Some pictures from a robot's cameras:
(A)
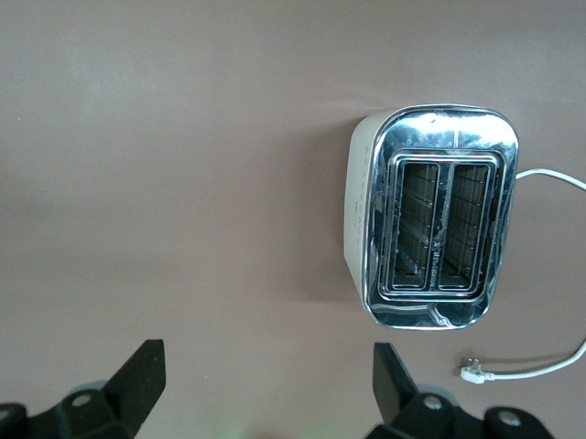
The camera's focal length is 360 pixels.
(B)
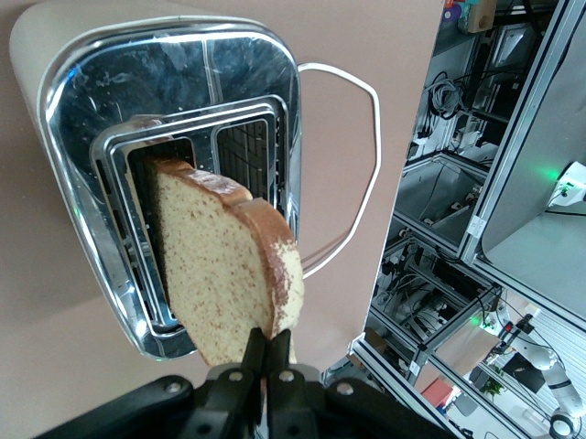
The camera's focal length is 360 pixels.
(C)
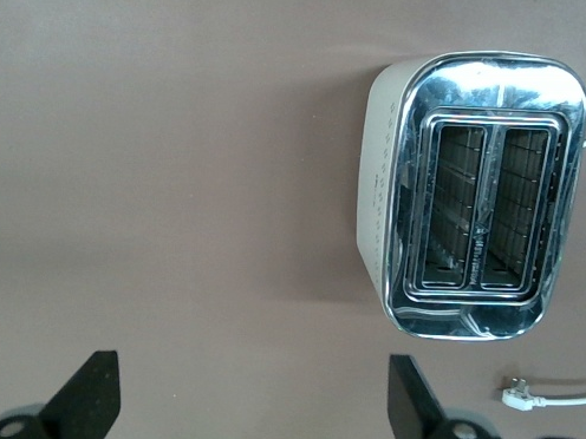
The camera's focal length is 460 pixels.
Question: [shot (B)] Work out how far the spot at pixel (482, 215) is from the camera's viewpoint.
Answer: The spot at pixel (482, 215) sits about 123.2 cm away.

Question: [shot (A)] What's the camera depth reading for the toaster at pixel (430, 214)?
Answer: That's 38.5 cm.

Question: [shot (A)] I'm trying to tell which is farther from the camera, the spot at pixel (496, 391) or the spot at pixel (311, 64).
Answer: The spot at pixel (496, 391), it's more distant.

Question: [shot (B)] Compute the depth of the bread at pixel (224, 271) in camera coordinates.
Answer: 16.8 cm.

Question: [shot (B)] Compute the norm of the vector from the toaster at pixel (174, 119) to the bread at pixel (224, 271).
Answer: Approximately 8.7 cm.

